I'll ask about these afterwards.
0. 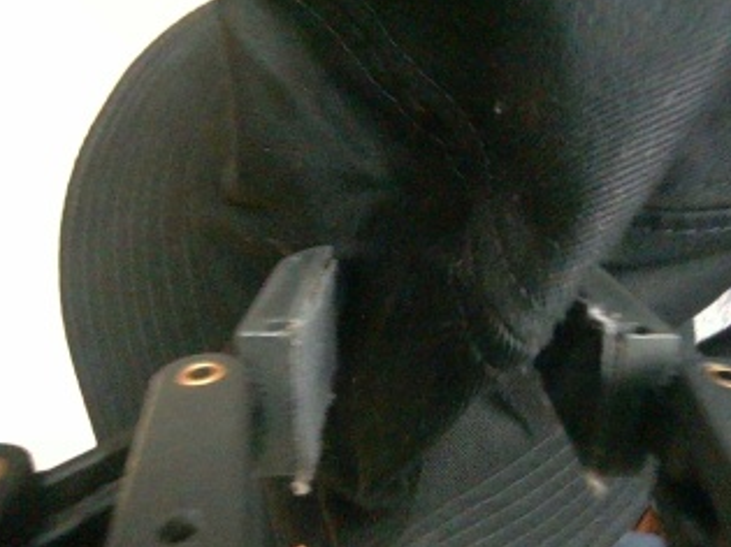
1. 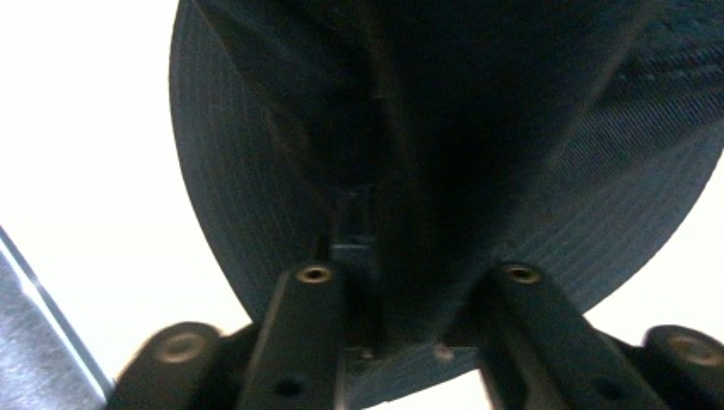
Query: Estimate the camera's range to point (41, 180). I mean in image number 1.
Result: 7.7 in
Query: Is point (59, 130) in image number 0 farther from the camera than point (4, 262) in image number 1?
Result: yes
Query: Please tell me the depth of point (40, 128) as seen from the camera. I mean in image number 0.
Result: 15.0 in
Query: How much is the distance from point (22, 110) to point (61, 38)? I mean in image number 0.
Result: 2.8 in
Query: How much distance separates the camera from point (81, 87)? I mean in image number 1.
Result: 7.6 in
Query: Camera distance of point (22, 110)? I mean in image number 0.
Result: 15.0 in
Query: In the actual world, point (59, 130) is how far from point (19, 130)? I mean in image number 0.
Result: 1.0 in
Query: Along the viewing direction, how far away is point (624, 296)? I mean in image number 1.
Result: 7.2 in
